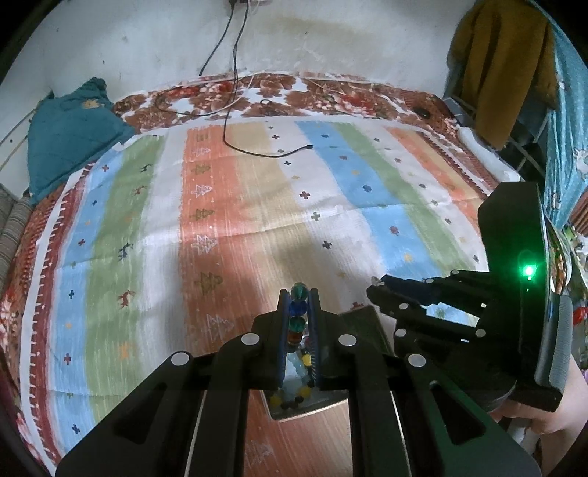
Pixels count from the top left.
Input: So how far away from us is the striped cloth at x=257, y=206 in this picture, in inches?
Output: Around 15.4 inches.
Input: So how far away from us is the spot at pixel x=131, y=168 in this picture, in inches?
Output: Around 16.3 inches.
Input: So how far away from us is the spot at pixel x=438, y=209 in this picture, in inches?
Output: Around 18.5 inches.
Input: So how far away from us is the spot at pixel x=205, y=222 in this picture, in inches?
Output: Around 13.9 inches.
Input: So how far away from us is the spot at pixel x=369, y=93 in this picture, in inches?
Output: Around 32.1 inches.
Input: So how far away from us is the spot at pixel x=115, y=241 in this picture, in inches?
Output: Around 11.8 inches.
